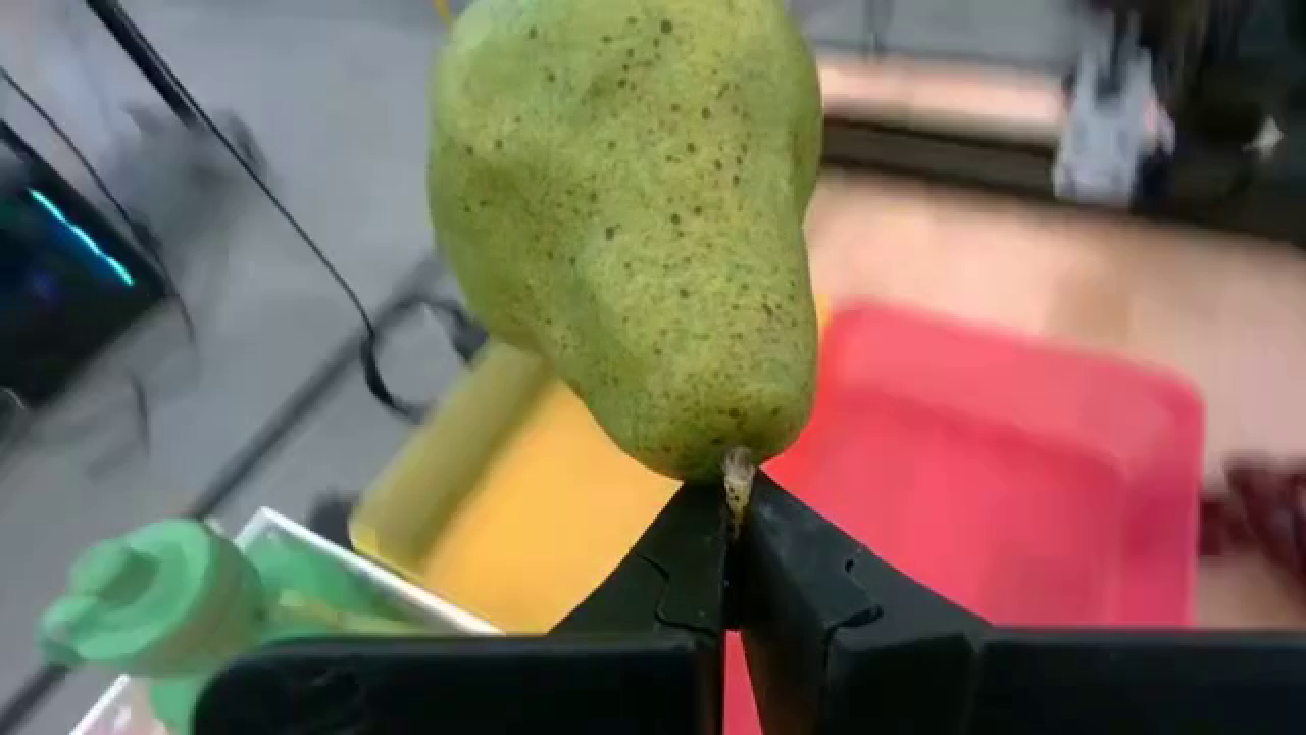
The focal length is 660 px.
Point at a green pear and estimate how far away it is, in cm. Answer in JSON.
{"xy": [627, 109], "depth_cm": 10.0}
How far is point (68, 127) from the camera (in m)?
2.681
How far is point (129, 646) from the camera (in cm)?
18.7
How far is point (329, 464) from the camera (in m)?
1.555
